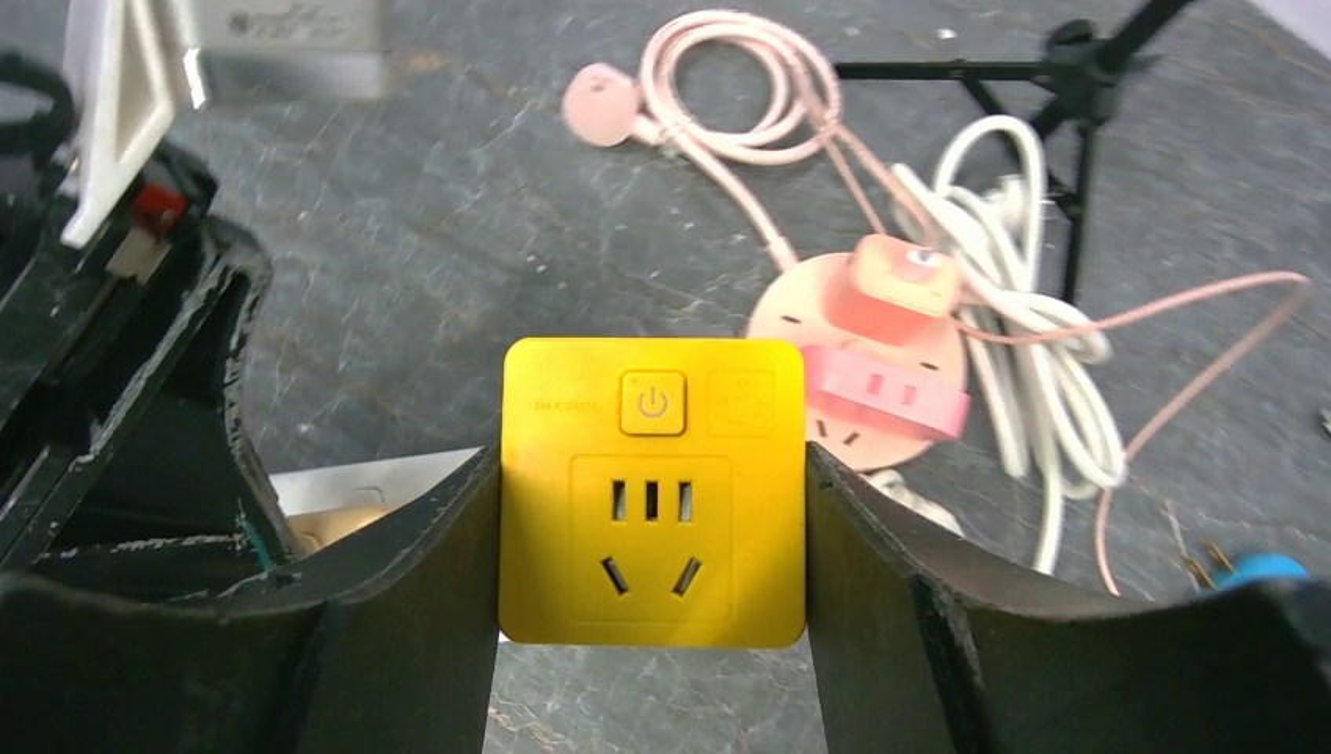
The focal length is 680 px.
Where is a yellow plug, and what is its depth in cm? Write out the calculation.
Pixel: (653, 424)
Edges: (652, 340), (652, 644)
Size in pixels = 644 - 340 = 304 px
Actual size ≈ 5.8 cm
Depth = focal length × actual size / size in pixels = 680 × 5.8 / 304 = 13.0 cm
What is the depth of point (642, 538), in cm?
12.8
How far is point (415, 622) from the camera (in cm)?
8.7
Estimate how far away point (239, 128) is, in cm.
34.3
